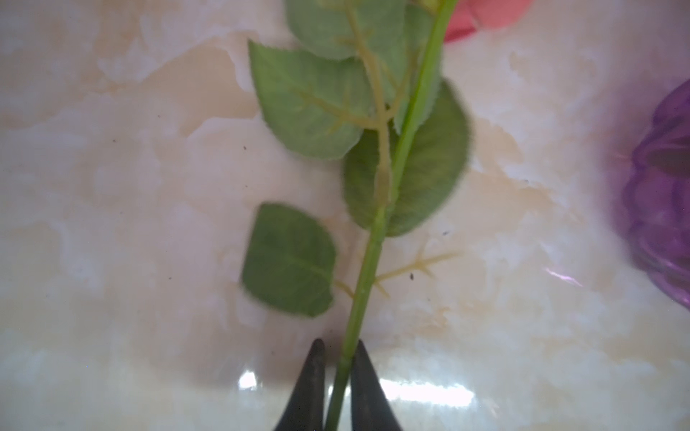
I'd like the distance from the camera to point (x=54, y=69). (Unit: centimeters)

9 cm

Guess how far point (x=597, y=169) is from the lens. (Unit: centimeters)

10 cm

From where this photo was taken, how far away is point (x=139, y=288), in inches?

4 in

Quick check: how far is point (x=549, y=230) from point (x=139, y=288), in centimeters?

16 cm

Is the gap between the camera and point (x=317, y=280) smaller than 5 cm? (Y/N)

N

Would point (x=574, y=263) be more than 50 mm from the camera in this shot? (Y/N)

Y

